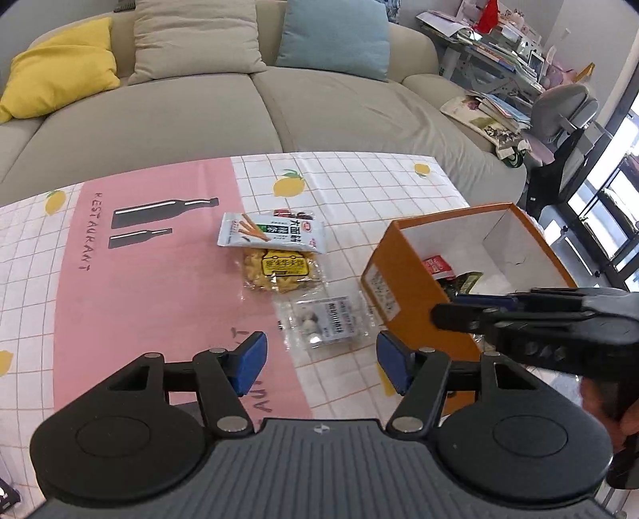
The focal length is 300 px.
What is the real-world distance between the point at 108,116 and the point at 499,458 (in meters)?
0.815

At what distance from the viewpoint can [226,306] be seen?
1.070 feet

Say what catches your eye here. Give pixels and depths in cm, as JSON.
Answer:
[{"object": "grey sofa", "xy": [180, 119], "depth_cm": 53.7}, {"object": "table", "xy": [152, 279], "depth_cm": 32.1}, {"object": "orange box", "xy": [403, 255], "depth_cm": 29.8}]

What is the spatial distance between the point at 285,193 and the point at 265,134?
0.694ft

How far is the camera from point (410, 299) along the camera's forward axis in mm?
303

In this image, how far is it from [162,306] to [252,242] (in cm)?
13.1

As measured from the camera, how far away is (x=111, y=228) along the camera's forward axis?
350 millimetres

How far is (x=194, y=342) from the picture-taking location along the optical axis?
29.1 cm

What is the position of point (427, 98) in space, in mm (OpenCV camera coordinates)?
(439, -697, 1040)

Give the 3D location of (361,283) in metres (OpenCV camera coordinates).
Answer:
(0.051, 0.021, 0.385)

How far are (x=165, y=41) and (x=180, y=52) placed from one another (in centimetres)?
7.1

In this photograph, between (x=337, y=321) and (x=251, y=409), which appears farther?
(x=337, y=321)

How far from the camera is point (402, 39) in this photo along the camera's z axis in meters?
1.021

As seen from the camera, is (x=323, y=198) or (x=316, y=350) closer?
(x=316, y=350)

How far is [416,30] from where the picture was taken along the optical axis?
43.53 inches

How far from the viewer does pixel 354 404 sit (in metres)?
0.289

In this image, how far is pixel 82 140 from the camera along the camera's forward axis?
0.448m

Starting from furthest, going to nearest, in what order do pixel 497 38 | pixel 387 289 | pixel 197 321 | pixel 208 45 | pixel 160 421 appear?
1. pixel 497 38
2. pixel 208 45
3. pixel 387 289
4. pixel 197 321
5. pixel 160 421
